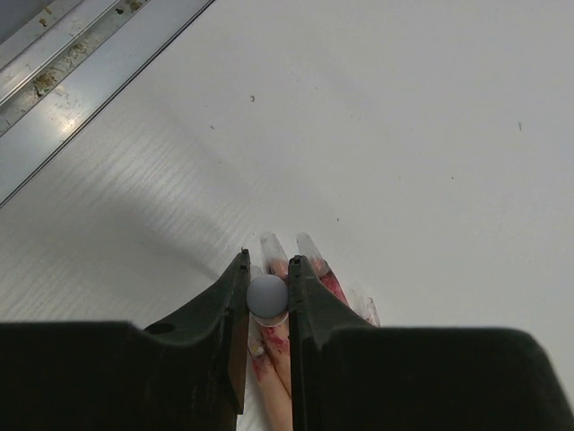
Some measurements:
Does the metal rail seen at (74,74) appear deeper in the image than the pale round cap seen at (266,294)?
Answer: yep
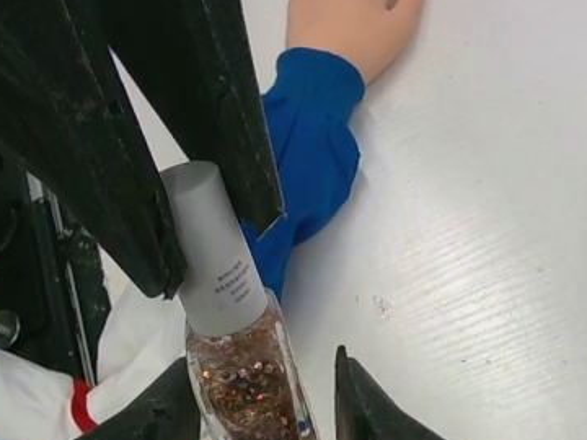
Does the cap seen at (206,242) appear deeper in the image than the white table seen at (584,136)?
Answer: nope
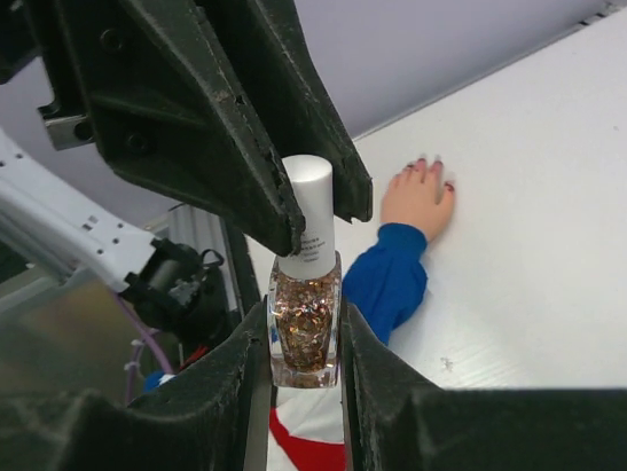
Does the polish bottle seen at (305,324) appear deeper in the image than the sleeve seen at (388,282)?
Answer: nope
